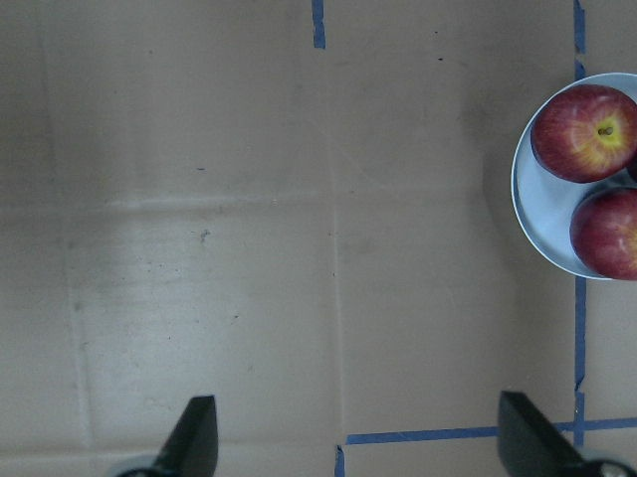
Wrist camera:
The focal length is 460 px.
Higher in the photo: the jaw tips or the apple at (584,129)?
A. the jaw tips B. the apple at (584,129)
B
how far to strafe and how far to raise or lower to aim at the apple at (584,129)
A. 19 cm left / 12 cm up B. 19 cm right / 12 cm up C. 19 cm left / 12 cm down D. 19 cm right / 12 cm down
B
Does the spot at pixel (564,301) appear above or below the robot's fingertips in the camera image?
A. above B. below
A
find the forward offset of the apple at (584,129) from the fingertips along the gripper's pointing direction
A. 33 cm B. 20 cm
B
